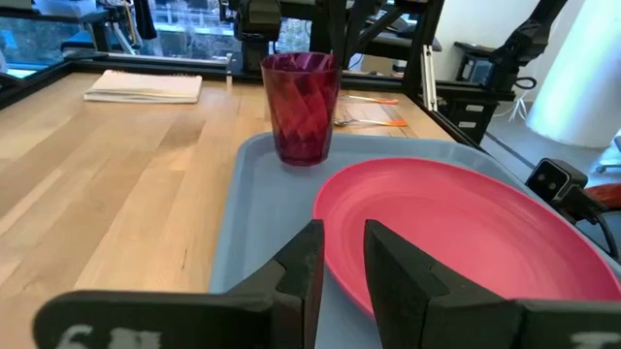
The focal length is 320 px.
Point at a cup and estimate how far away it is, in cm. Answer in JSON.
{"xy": [301, 74], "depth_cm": 30.9}
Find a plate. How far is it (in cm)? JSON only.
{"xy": [469, 219], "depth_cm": 33.9}
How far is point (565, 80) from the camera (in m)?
2.811
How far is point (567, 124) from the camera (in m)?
2.879
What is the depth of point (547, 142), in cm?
301.0
